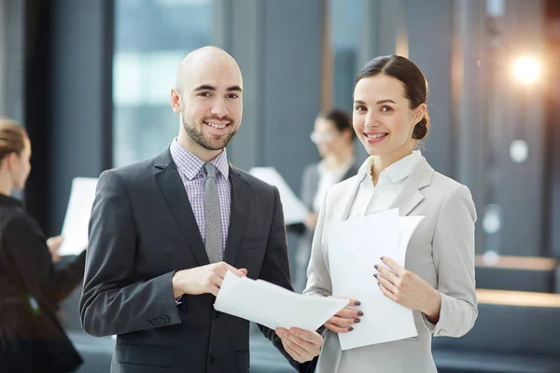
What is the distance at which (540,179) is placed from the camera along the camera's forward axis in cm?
771

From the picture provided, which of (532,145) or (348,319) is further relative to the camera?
(532,145)

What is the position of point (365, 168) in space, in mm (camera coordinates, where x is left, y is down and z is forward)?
(-213, -45, 1784)

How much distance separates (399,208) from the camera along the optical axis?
65.2 inches

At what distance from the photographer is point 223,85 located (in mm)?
1691

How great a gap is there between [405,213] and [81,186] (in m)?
1.58

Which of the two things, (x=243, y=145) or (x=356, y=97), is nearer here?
(x=356, y=97)

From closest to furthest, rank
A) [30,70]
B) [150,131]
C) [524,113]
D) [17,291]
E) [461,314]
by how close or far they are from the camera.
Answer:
[461,314], [17,291], [30,70], [150,131], [524,113]

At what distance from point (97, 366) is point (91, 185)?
1.17 metres

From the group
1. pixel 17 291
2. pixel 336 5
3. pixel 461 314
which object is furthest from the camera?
pixel 336 5

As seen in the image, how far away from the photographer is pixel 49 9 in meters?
4.21

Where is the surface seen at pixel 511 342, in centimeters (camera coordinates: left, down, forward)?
(-120, 81, 370)

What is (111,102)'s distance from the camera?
4.26m

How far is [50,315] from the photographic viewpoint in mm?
2668

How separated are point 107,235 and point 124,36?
3.85 meters

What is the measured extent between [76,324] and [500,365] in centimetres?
217

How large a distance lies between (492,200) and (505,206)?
0.54 meters

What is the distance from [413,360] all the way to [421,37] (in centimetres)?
226

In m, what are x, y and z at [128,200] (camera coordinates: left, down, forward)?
(0.35, 0.03, 1.66)

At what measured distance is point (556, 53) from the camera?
7.00m

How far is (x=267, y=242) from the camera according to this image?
1.82 metres

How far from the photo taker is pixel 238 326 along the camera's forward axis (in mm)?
1740
